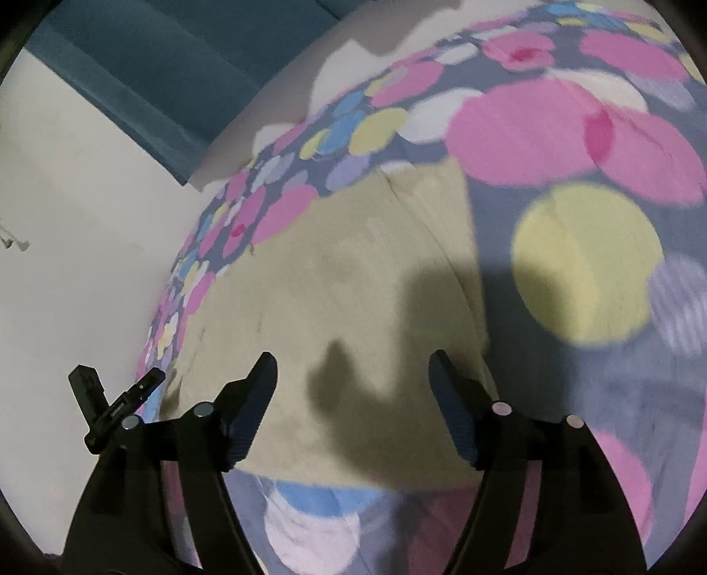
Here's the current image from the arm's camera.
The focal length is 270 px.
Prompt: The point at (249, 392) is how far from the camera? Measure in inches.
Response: 3 in.

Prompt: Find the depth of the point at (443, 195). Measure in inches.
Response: 8 in.

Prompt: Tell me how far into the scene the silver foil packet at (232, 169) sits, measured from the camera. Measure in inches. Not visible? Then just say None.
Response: None

